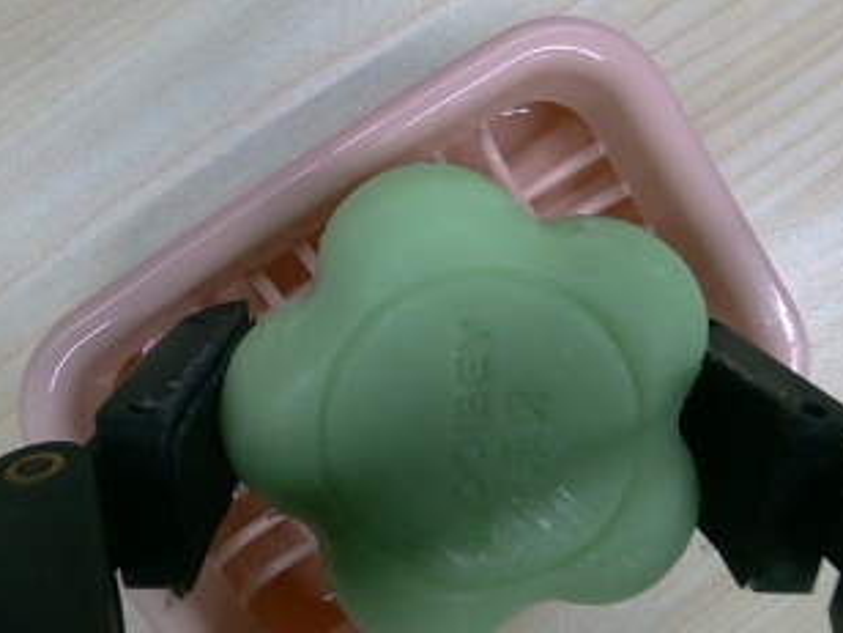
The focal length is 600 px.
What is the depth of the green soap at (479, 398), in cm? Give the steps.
True size ~ 5.9 cm
Opposite edges: (223, 398), (682, 398)
Apparent size = 682 - 223 = 459 px
Depth = focal length * true size / apparent size = 600 * 5.9 / 459 = 7.7 cm
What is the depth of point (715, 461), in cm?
7.9
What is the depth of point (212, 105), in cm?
12.3
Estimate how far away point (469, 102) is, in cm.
9.8
